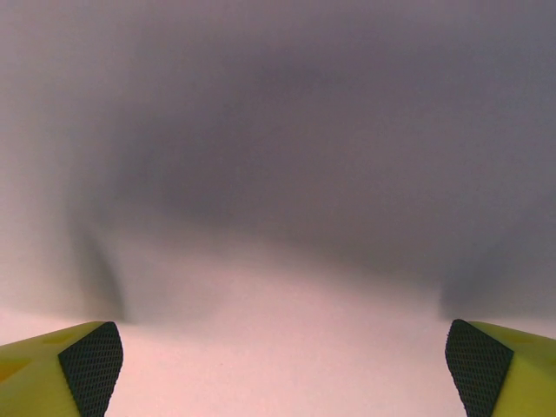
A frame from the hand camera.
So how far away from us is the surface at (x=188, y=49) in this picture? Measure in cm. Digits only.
7.5
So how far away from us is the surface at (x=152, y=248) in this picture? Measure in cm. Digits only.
9.4
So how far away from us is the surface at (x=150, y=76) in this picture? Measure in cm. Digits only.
7.7
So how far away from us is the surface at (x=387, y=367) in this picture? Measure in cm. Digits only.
10.9
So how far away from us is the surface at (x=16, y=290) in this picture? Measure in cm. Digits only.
9.9
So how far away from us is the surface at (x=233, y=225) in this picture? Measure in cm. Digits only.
9.1
